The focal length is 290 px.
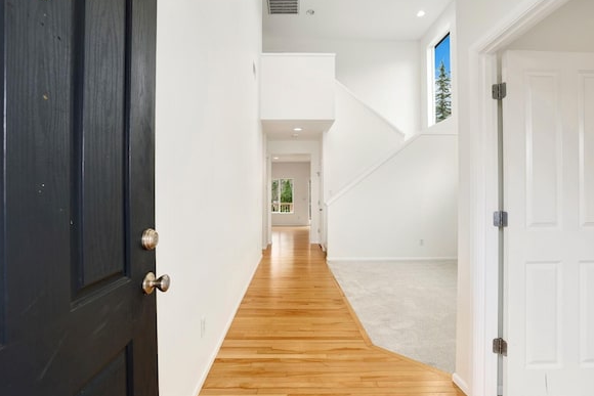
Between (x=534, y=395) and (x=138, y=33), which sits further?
(x=534, y=395)

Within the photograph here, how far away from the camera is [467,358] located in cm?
171

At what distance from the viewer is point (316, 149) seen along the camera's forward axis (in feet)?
24.2

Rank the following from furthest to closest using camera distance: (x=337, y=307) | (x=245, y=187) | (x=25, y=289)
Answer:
(x=245, y=187) > (x=337, y=307) > (x=25, y=289)

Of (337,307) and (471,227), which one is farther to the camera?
(337,307)

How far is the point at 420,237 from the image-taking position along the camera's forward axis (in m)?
5.38

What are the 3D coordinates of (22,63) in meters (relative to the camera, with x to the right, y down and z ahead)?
(-0.43, -0.21, 0.45)

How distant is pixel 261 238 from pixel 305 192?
697 centimetres

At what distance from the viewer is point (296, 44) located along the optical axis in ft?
26.8

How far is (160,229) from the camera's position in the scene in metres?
1.17

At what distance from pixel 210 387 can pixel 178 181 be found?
1.26 metres

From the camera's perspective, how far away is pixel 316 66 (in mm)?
5490

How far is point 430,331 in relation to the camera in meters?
2.51

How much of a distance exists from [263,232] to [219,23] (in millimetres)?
4801

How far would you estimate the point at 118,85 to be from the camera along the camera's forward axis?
0.72 m

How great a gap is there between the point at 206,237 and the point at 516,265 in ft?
5.91

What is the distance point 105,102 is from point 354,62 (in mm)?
8708

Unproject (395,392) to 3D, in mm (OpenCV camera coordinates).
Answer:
(585, 1158, 1706)

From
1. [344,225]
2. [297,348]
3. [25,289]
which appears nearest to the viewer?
[25,289]

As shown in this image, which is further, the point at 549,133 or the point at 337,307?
the point at 337,307

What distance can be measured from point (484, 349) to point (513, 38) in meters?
1.66

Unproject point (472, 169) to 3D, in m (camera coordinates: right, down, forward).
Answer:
(1.01, -0.16, 1.69)

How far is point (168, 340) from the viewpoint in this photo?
1.24m
